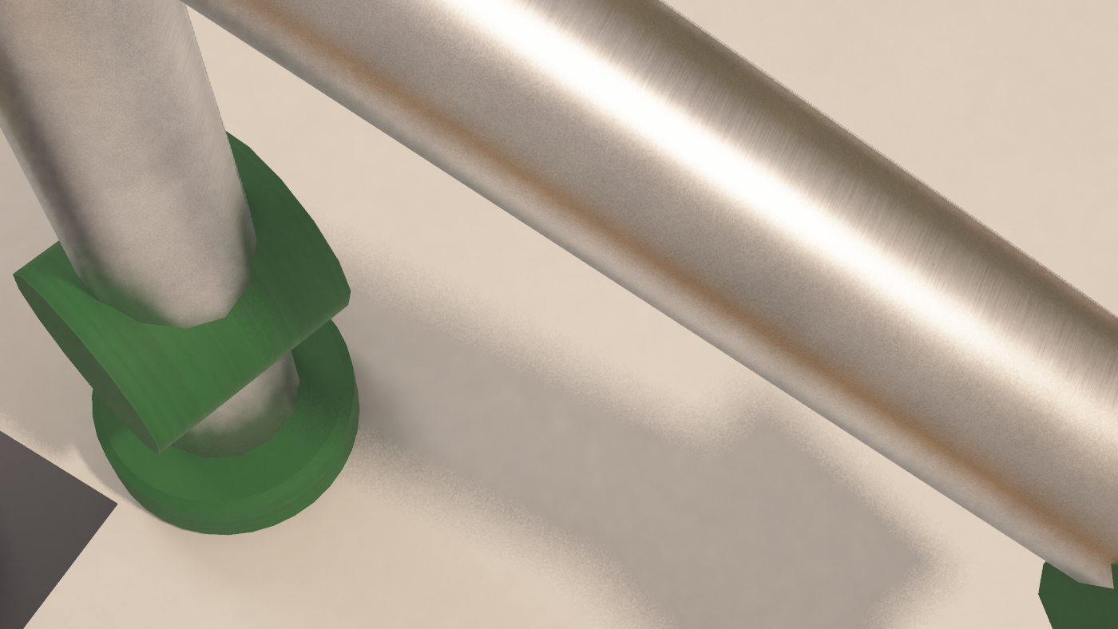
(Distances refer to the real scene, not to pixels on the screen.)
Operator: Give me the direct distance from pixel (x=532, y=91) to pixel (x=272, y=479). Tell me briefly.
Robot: roughly 15in
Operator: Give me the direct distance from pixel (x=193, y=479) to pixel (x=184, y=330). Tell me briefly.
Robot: roughly 5in
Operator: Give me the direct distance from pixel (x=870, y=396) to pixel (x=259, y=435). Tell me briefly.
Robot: roughly 14in
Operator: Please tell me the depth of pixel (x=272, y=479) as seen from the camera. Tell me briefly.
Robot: It's roughly 29in from the lens.
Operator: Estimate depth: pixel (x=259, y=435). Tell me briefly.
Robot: Looks like 29in.
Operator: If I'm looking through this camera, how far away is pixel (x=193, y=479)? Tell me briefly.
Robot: Close to 29in.
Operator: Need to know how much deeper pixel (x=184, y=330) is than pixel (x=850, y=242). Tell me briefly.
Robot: Depth difference is 8in.
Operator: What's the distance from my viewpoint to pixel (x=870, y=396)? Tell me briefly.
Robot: That's 18in.
